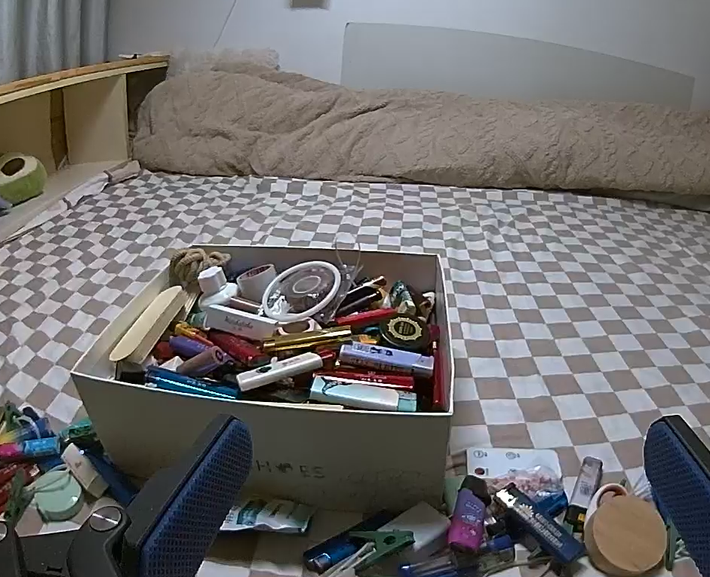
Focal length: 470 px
Depth reading at the surface at (x=524, y=54)? Answer in a sentence.
Along the camera's viewing axis, the surface at (x=524, y=54) is 121.7 cm out.

Depth reading at the surface at (x=182, y=355)? Tell me briefly.
The camera depth at the surface at (x=182, y=355) is 39.5 cm.

How far from the camera would you say the surface at (x=254, y=308) is? Answer in a sentence.
From the viewpoint of this photo, the surface at (x=254, y=308) is 45.8 cm away.

